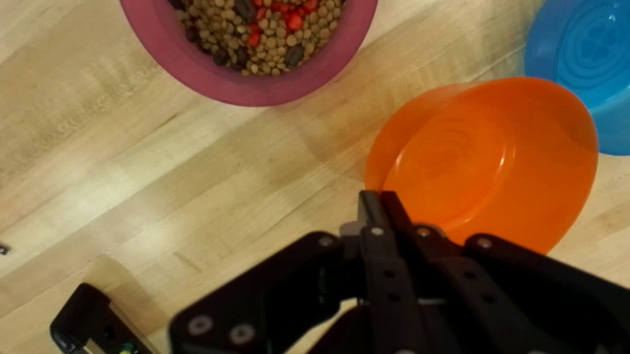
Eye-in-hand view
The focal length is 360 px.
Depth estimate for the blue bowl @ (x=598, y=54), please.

Estimated at 22.3 cm.

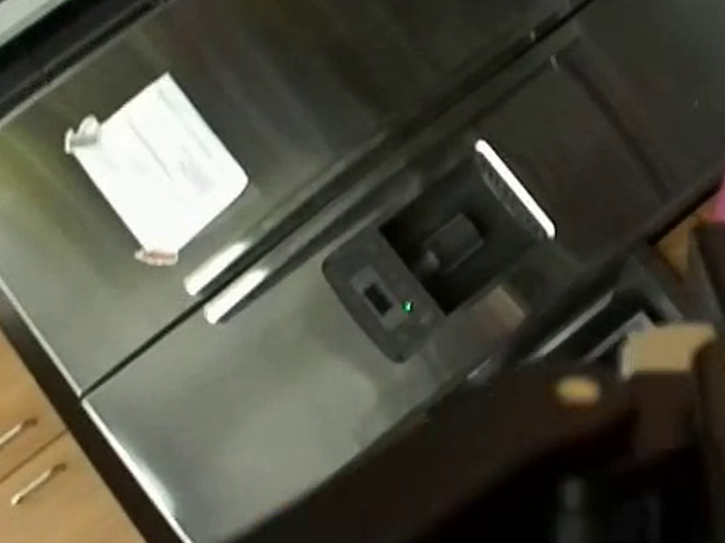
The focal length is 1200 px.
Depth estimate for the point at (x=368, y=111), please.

Estimated at 222.3 cm.

